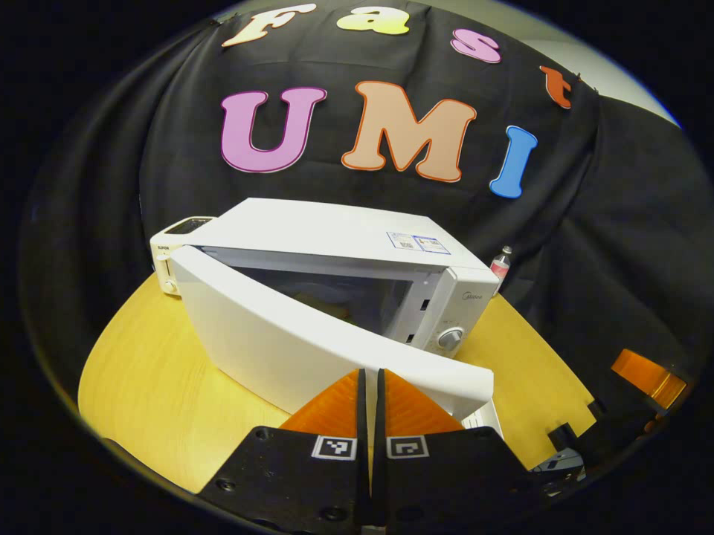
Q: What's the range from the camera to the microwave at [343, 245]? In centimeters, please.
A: Estimated at 28.4 centimeters.
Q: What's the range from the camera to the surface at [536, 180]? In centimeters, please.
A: Estimated at 56.4 centimeters.
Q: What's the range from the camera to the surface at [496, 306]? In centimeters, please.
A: Estimated at 63.3 centimeters.
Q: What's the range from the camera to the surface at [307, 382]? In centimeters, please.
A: Estimated at 18.5 centimeters.
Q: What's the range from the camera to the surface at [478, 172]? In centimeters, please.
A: Estimated at 58.4 centimeters.
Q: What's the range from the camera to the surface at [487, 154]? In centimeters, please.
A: Estimated at 55.1 centimeters.
